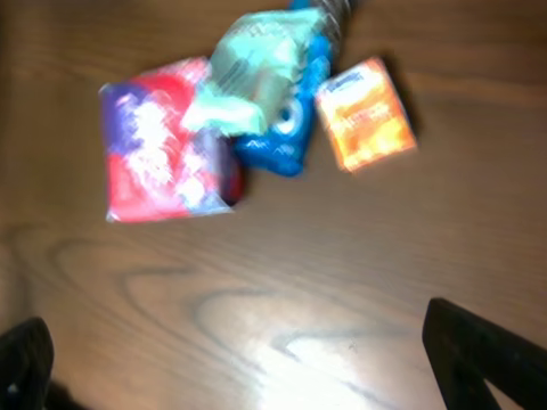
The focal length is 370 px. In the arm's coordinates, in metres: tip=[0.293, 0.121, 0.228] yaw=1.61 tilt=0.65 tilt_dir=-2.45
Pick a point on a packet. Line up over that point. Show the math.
Packet: pixel (360, 108)
Going straight down, the gripper lands at: (346, 264)
Offset right in the image: about 0.018 m
Offset up in the image: about 0.119 m
Image right, in the arm's axes = (cos(yaw), sin(yaw)) = (cos(1.61), sin(1.61)) = (-0.039, 0.999)
Image up, in the arm's axes = (-sin(yaw), cos(yaw)) = (-0.999, -0.039)
Move = offset right * image right + offset up * image up = 0.018 * (-0.039, 0.999) + 0.119 * (-0.999, -0.039) = (-0.120, 0.013) m
Goal = tip + move = (0.293, 0.121) + (-0.120, 0.013) = (0.173, 0.134) m
Distance to move = sqrt((-0.120)^2 + 0.013^2) = 0.121 m
Lined up to begin with (within 0.02 m)? 0.121 >= 0.02, so no
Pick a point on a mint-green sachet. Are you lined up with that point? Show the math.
Mint-green sachet: pixel (256, 60)
Going straight down, the gripper lands at: (346, 264)
Offset right in the image: about -0.059 m
Offset up in the image: about 0.162 m
Image right, in the arm's axes = (cos(yaw), sin(yaw)) = (cos(1.61), sin(1.61)) = (-0.039, 0.999)
Image up, in the arm's axes = (-sin(yaw), cos(yaw)) = (-0.999, -0.039)
Move = offset right * image right + offset up * image up = -0.059 * (-0.039, 0.999) + 0.162 * (-0.999, -0.039) = (-0.160, -0.065) m
Goal = tip + move = (0.293, 0.121) + (-0.160, -0.065) = (0.133, 0.056) m
Distance to move = sqrt((-0.160)^2 + (-0.065)^2) = 0.173 m
Lined up (within 0.02 m)? 0.173 >= 0.02, so no
